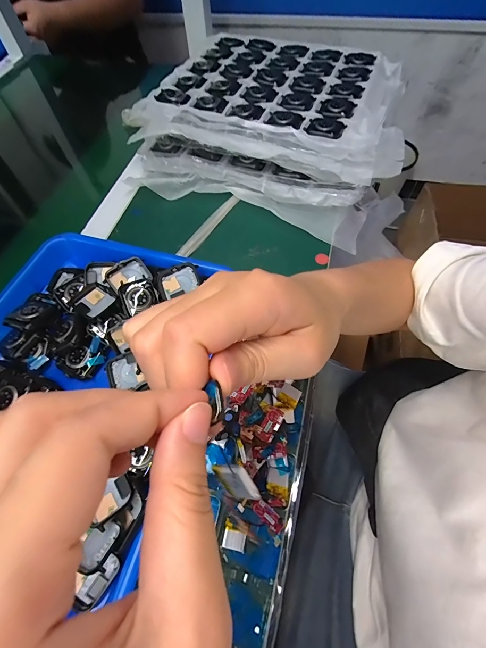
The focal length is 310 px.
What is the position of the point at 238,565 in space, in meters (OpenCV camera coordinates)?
(-0.003, 0.186, 0.241)

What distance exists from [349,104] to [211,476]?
1.514ft

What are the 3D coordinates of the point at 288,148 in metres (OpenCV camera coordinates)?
(0.057, -0.220, 0.391)

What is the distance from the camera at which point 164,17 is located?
927 mm

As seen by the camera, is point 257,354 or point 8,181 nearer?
point 257,354

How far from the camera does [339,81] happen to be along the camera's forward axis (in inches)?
16.83

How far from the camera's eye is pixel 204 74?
462mm

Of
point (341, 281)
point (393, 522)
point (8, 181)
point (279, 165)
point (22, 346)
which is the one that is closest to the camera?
point (341, 281)

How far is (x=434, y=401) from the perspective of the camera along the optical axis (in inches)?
11.91

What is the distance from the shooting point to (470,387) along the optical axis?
29.3 centimetres

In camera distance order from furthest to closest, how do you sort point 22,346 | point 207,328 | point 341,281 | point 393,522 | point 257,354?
1. point 22,346
2. point 393,522
3. point 341,281
4. point 257,354
5. point 207,328

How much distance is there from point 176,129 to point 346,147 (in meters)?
0.222

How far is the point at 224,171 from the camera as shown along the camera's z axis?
0.430 metres

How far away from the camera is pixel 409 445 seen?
0.903 ft

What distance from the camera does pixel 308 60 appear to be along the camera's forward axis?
46.1cm

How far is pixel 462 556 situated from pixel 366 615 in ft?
0.618

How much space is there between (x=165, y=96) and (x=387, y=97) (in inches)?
12.35

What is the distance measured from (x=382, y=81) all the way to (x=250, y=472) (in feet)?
1.732

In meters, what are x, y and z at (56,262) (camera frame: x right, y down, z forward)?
(-0.224, -0.074, 0.375)

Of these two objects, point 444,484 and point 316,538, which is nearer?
point 444,484

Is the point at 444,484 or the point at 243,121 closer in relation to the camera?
the point at 444,484

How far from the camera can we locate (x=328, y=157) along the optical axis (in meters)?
0.379

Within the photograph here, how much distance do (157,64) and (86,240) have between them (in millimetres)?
1020
